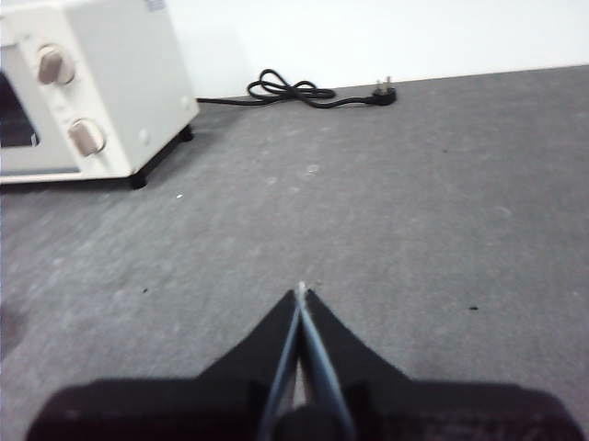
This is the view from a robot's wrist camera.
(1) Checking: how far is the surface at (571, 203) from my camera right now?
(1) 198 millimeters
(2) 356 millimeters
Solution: (2) 356 millimeters
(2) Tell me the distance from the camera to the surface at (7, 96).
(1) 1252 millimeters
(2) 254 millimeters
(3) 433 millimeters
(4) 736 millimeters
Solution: (3) 433 millimeters
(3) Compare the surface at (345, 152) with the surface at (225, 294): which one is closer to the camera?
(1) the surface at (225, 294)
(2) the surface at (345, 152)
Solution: (1) the surface at (225, 294)
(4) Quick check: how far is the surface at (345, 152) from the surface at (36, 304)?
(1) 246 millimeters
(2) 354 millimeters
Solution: (2) 354 millimeters
